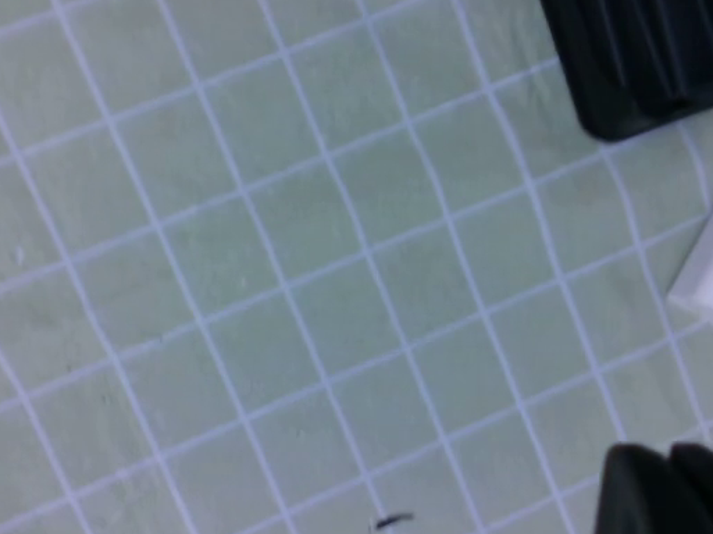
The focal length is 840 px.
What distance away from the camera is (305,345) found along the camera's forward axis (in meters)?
0.368

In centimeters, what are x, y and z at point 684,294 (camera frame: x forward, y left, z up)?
(38.7, -14.7, -1.2)

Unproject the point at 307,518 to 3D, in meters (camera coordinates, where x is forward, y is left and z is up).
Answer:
(0.373, 0.022, -0.111)

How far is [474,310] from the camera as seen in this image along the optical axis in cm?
38.4

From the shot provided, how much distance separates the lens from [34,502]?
0.348 metres

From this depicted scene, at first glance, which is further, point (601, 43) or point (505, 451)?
point (505, 451)

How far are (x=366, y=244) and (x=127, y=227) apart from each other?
0.103 metres

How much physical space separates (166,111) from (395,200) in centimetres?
10.5

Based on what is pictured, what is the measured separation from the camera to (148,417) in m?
0.356

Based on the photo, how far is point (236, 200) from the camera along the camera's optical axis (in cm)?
35.9

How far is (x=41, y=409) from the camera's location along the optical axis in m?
0.347

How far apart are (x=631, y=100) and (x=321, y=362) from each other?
0.172m

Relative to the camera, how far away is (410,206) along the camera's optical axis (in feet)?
1.231

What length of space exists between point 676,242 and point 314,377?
181 millimetres

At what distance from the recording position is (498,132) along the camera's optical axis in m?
0.382

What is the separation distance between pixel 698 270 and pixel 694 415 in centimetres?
7.3

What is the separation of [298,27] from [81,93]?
9.5cm

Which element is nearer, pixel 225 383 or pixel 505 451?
pixel 225 383

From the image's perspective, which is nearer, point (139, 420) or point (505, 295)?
point (139, 420)

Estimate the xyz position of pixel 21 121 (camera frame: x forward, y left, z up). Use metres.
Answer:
(0.341, 0.136, 0.059)

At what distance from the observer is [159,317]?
355 millimetres
